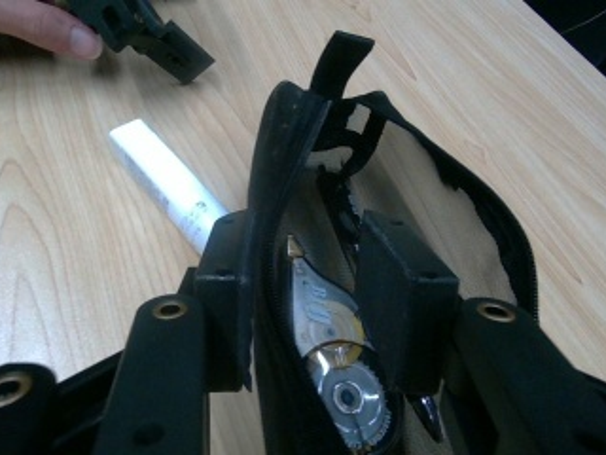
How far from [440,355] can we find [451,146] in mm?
235

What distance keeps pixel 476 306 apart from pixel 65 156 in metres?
0.212

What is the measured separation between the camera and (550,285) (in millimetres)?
248

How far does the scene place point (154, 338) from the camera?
63mm

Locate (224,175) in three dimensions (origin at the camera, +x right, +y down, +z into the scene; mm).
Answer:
(-45, -29, 228)

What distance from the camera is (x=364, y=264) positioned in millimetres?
103

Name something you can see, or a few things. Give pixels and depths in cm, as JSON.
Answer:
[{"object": "open black pouch", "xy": [396, 181], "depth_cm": 25.8}, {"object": "white stick", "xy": [163, 190], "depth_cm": 18.9}]

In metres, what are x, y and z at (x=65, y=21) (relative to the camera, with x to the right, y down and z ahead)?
(-0.126, -0.109, 0.205)

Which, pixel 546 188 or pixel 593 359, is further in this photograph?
pixel 546 188

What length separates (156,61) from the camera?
23.3 cm

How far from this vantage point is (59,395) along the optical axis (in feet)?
0.191

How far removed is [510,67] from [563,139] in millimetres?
81

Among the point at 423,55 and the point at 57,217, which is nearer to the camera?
the point at 57,217

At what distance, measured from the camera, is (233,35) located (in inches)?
11.69

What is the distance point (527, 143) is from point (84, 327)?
1.021 ft

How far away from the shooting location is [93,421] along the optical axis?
0.060 m

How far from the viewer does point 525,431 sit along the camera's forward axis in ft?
0.173

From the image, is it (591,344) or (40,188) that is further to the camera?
(591,344)
